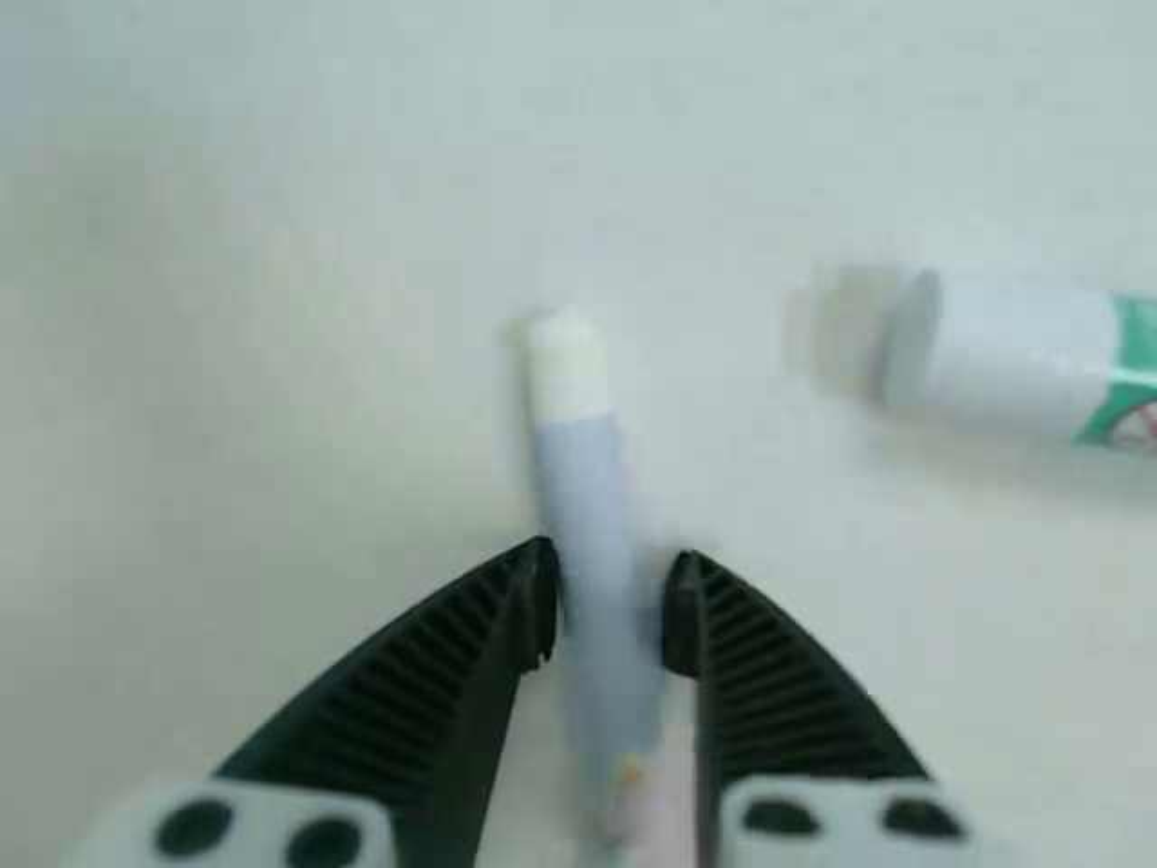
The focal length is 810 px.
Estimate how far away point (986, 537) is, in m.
0.129
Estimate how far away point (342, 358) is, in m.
0.136
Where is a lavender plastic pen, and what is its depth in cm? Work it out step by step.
Position in the image: (611, 650)
Endpoints: (557, 315), (637, 800)
Span in pixels = √((637 - 557)² + (800 - 315)²) = 492 px
Real span ≈ 8.3 cm
Distance = focal length · real span / span in pixels = 810 · 8.3 / 492 = 13.7 cm
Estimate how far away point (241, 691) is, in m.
0.144
